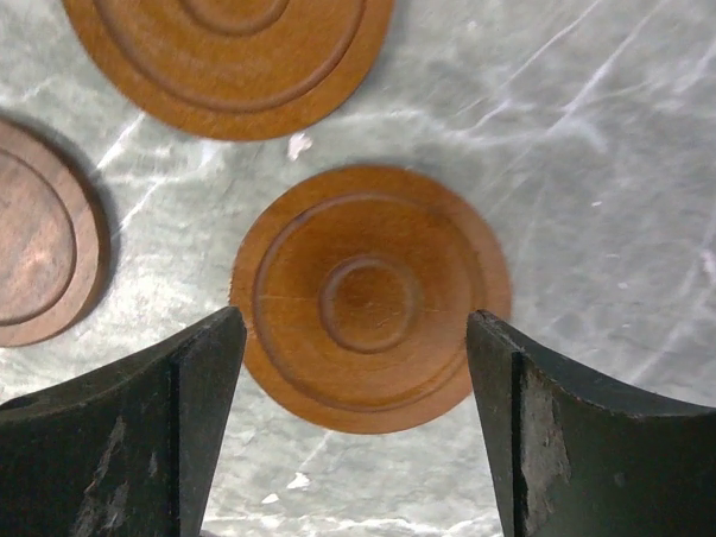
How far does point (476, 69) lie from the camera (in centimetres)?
16.8

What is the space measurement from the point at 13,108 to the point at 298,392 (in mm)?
150

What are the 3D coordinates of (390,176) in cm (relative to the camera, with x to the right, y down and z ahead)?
(1.2, -3.3, 16.9)

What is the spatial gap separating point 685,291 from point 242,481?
210 mm

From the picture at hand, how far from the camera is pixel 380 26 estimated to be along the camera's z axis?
6.07 inches

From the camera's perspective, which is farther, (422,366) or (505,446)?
(422,366)

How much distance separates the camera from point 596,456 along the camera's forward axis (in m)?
0.063

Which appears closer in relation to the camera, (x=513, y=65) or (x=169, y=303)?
(x=513, y=65)

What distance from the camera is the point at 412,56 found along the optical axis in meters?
0.167

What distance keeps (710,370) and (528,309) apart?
9.0 cm

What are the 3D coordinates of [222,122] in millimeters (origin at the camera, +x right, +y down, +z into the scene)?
(-48, -52, 166)

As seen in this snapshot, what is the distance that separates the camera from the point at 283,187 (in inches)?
7.04

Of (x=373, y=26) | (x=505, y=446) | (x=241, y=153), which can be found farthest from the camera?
(x=241, y=153)

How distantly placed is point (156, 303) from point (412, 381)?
10.9cm

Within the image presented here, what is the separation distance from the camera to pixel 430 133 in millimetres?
174

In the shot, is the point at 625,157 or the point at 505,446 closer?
the point at 505,446

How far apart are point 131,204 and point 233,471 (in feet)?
0.404

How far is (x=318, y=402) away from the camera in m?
0.195

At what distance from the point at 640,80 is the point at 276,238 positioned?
0.149 m

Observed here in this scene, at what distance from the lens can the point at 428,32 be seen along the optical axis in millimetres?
164

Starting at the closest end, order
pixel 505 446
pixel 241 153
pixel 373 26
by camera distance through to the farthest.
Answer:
pixel 505 446 → pixel 373 26 → pixel 241 153

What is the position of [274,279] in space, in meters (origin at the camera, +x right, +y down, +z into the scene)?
(-0.032, 0.004, 0.180)

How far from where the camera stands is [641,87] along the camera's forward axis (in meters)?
0.170
